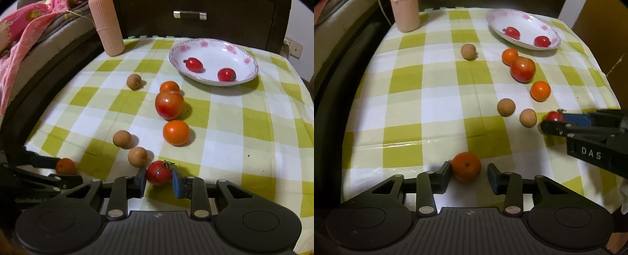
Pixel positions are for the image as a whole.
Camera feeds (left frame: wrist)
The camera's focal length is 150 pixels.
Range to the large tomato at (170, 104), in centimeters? 19.2 cm
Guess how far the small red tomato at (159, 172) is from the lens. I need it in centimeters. 13.3 cm
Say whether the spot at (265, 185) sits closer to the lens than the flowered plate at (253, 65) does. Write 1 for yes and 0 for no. 1
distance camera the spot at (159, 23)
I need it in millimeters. 346 mm
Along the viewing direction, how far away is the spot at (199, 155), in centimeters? 18.4 cm
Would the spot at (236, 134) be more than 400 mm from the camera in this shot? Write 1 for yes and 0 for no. 0
